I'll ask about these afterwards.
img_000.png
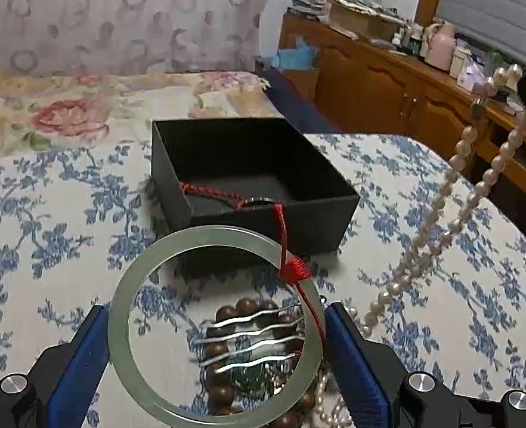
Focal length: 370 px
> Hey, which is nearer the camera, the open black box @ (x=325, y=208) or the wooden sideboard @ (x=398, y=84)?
The open black box
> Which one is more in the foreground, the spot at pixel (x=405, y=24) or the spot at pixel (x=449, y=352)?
The spot at pixel (x=449, y=352)
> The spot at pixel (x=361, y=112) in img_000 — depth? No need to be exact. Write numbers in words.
One hundred seventy-six centimetres
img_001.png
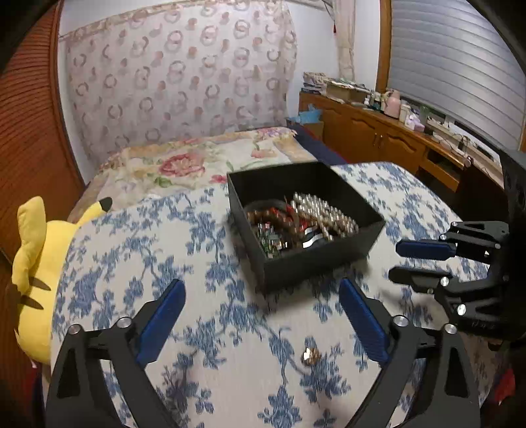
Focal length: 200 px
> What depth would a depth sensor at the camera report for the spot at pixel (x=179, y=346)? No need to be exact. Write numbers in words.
Fourteen centimetres
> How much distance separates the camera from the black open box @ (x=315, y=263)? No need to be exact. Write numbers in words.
Seventeen centimetres
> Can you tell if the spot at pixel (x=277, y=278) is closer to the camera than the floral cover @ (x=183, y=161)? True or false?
True
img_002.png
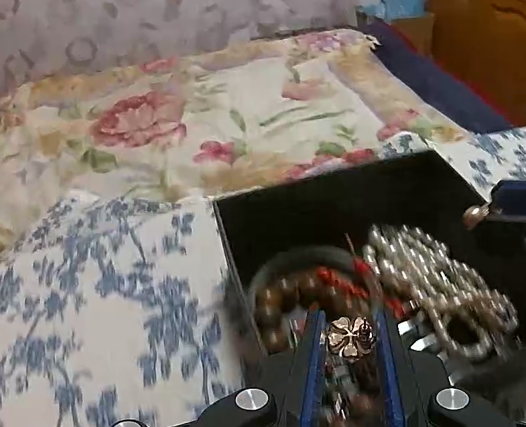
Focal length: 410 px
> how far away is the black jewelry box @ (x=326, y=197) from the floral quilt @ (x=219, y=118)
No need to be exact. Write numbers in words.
Eighty centimetres
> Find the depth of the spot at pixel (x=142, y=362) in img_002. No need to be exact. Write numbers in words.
Twenty centimetres
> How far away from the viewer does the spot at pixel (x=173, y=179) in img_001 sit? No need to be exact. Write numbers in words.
Eighty-five centimetres
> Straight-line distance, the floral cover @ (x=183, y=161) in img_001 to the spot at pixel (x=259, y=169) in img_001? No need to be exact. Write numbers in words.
Ninety-two centimetres
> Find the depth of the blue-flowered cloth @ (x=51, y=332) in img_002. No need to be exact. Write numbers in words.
Twenty-two centimetres
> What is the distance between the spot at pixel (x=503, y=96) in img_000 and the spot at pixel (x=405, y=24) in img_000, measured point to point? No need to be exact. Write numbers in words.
Sixty-seven centimetres
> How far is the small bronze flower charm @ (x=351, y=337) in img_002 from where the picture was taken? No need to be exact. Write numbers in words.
Thirteen centimetres
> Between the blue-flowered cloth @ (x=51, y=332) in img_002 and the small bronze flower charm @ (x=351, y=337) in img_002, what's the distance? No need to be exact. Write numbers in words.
Nineteen centimetres
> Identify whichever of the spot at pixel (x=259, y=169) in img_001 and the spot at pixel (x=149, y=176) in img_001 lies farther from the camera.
The spot at pixel (x=149, y=176) in img_001
